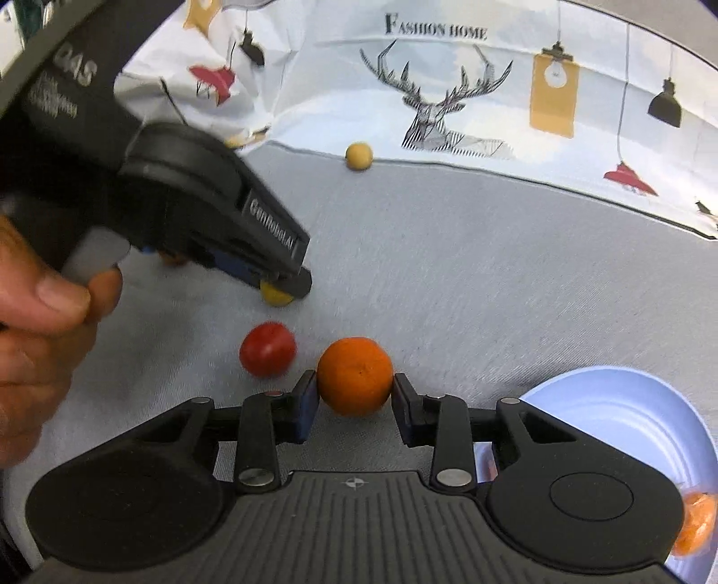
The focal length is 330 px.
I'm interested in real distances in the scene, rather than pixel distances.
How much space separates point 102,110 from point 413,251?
212 millimetres

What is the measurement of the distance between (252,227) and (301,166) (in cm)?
23.8

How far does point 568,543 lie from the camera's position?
3.5 cm

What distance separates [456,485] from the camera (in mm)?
55

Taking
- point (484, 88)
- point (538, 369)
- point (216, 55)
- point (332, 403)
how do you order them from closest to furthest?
point (332, 403), point (538, 369), point (216, 55), point (484, 88)

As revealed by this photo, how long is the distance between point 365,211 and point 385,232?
0.031m

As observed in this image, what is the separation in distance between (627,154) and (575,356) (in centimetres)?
32.4

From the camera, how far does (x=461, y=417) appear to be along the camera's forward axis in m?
0.084

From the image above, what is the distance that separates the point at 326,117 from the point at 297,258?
1.041 ft

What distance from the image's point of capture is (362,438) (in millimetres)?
166

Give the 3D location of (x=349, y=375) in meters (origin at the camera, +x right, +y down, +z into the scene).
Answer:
(-0.003, 0.029, 0.131)

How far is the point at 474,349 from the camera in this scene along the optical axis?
191 mm

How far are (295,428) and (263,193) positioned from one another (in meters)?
0.076

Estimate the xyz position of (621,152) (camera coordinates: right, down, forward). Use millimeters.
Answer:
(337, -189, 294)

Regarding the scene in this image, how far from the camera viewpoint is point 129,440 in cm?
6.0

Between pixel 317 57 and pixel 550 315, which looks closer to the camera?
pixel 550 315

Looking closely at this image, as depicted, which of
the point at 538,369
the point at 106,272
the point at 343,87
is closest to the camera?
the point at 106,272

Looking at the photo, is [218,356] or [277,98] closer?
[218,356]

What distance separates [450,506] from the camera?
49 millimetres

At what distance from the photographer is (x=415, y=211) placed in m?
0.265

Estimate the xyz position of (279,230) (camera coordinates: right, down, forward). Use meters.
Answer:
(-0.029, -0.026, 0.122)

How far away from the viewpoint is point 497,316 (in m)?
0.202

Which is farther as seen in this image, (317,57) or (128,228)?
(317,57)
